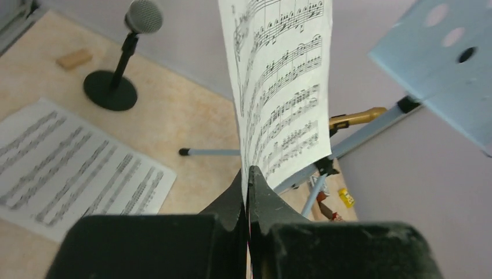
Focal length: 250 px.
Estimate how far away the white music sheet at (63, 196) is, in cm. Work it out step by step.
Actual size ≈ 20.8 cm
Edges: (43, 234), (99, 130)
Apparent size = √((99 - 43)² + (234 - 130)²) = 118 px
Distance from the camera = focal length · actual size / apparent size = 250 · 20.8 / 118 = 44.1 cm
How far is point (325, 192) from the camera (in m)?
0.88
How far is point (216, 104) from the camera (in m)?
0.80
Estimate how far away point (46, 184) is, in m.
0.40
